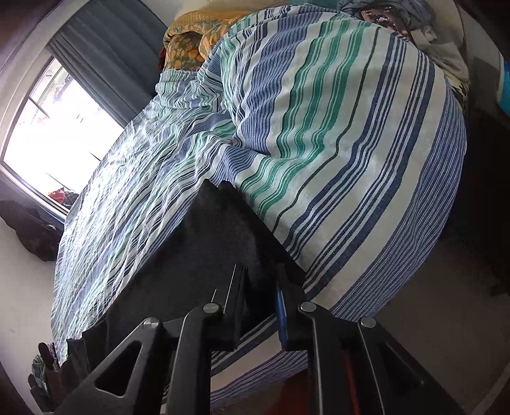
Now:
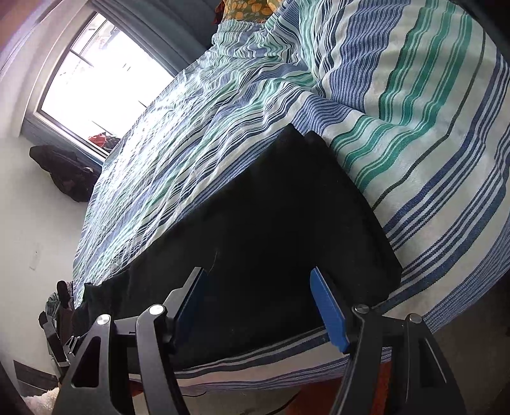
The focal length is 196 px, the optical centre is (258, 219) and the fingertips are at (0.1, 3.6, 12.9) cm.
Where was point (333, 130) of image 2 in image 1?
[241, 176]
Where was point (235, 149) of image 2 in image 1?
[174, 203]
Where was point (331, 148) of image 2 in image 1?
[240, 191]
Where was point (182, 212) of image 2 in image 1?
[141, 261]
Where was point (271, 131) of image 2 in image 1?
[199, 184]
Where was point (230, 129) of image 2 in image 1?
[169, 186]
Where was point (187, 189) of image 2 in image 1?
[142, 241]
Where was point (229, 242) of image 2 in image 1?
[176, 278]
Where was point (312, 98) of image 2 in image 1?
[228, 149]
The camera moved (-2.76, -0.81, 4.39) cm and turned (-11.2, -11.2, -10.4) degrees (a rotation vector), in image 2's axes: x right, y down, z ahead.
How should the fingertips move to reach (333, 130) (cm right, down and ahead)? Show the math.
Same point in image 1: (241, 176)
Lens distortion: too large to triangulate
Depth by eye: about 13.8 cm
Right of the camera: about 6.0 cm
Down from the camera: about -7.2 cm
From the fingertips = (right, down, depth) - fingertips = (6.0, -7.2, 13.8) - (0.1, 3.6, 12.9) = (5.9, -10.8, 0.9) cm
Would the fingertips close on that exact spot? no
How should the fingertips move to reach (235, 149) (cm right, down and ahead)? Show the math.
Same point in image 1: (174, 203)
Lens distortion: too large to triangulate
Depth by eye: about 21.0 cm
Right of the camera: about -2.6 cm
Down from the camera: about -7.9 cm
From the fingertips = (right, down, depth) - fingertips = (-2.6, -7.9, 21.0) - (0.1, 3.6, 12.9) = (-2.7, -11.5, 8.1) cm
Would the fingertips close on that exact spot? no
